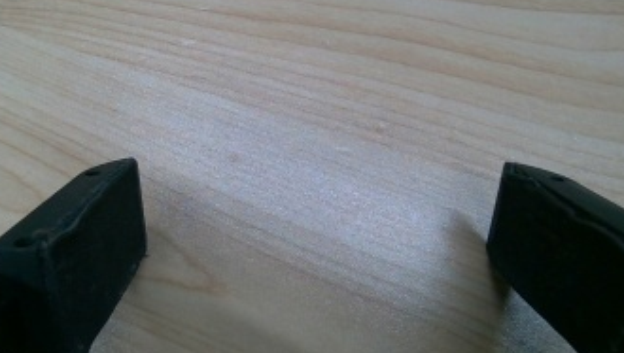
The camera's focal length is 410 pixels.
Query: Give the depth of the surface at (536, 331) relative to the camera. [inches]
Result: 3.8
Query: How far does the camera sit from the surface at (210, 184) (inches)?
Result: 4.1
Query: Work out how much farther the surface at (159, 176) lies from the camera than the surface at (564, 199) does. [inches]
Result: 1.3
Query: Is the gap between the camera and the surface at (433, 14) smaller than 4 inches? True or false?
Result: False.
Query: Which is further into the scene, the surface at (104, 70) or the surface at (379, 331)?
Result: surface at (104, 70)
